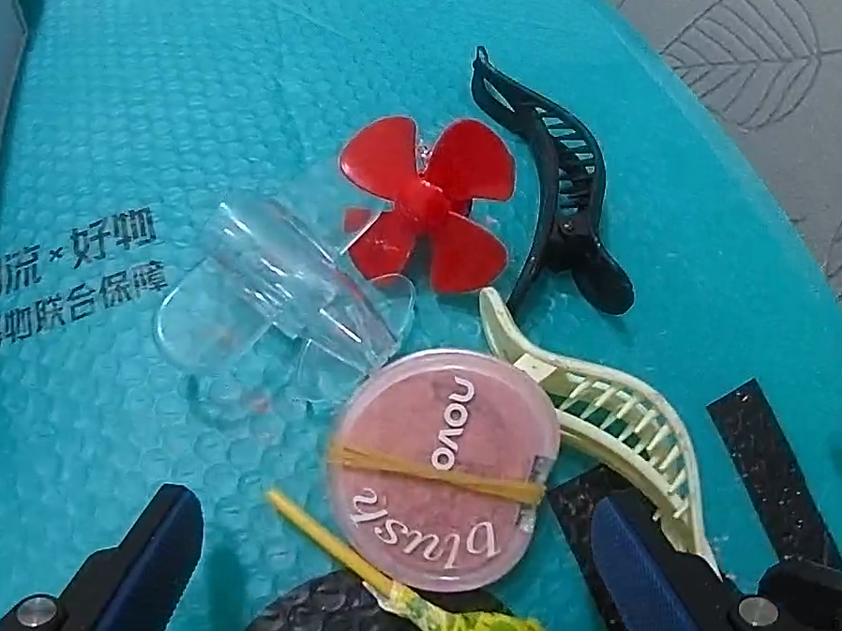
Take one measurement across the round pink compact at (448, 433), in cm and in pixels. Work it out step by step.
Actual span ≈ 5.5 cm
Edges: (403, 581), (474, 352)
Span in pixels = √((474 − 403)² + (581 − 352)²) = 240 px
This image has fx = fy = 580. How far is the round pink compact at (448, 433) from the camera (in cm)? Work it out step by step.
Distance = focal length × actual span ÷ span in pixels = 580 × 5.5 ÷ 240 = 13.3 cm
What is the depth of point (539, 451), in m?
0.123
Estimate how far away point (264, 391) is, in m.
0.148
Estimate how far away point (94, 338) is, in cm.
14.9
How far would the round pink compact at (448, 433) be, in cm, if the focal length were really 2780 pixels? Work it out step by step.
Distance = focal length × actual span ÷ span in pixels = 2780 × 5.5 ÷ 240 = 63.7 cm
